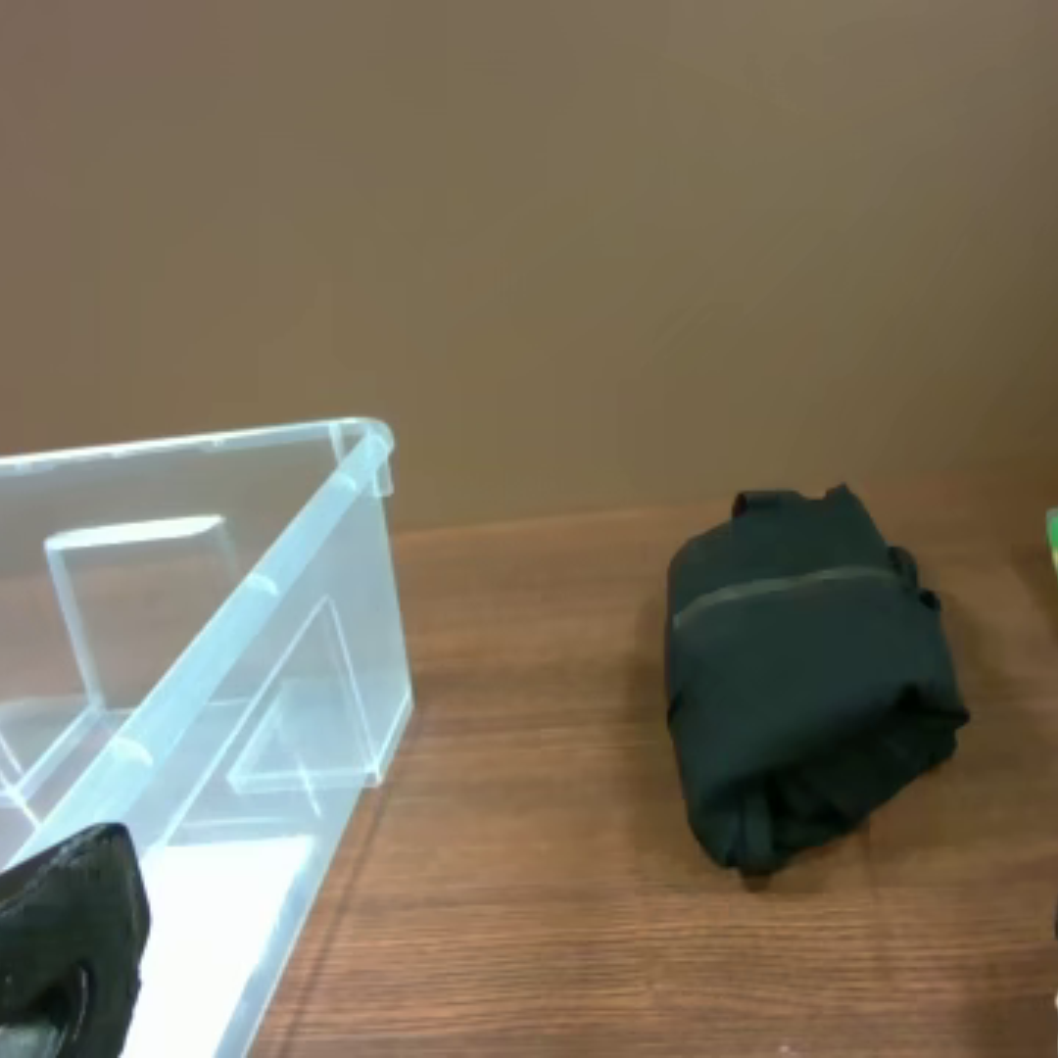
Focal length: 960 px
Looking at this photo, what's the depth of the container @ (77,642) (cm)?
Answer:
46.8
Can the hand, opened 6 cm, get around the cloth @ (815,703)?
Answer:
No.
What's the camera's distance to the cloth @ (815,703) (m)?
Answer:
0.319
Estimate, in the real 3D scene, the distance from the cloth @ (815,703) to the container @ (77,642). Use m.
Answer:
0.366
